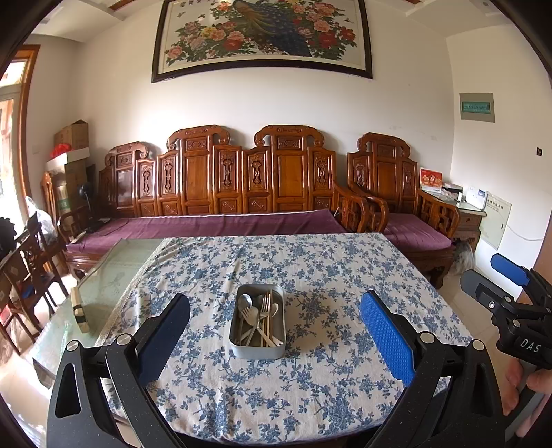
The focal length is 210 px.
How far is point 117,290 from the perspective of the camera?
57.1cm

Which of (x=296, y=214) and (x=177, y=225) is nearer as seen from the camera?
(x=177, y=225)

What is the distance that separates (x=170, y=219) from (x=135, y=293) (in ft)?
3.228

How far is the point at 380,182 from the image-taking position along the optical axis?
5.071 ft

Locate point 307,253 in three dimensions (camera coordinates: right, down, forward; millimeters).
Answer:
(124, 73, 828)

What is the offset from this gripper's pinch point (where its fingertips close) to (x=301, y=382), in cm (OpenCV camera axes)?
(5.3, 26.8, 22.5)

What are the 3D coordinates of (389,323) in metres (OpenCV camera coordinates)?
(0.052, 0.041, 0.082)

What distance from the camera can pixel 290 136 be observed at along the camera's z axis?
1.451 m

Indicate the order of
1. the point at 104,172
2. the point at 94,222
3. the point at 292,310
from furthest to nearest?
the point at 104,172 → the point at 94,222 → the point at 292,310

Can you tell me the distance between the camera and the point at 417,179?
60.61 inches

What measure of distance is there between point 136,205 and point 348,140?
1.831m

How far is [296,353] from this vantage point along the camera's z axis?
428mm

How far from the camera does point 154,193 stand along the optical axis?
149.9cm

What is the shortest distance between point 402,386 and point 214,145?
5.492ft

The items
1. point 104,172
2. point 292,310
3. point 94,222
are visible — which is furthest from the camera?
point 104,172

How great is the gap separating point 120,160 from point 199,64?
3.456ft

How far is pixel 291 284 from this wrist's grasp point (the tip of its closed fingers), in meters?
0.540

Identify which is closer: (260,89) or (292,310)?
(292,310)

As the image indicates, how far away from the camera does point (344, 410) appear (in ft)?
0.941

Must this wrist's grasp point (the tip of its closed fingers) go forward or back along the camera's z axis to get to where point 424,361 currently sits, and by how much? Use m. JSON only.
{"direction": "back", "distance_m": 0.077}

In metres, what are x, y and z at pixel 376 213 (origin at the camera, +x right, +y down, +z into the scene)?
(0.604, -0.124, 1.162)

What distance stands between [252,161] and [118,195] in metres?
1.245

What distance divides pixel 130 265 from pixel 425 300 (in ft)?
3.612

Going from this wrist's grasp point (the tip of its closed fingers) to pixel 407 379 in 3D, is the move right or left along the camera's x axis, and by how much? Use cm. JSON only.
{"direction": "right", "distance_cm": 5.2}

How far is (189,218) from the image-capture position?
1447mm

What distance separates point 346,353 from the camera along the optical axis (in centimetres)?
41.5
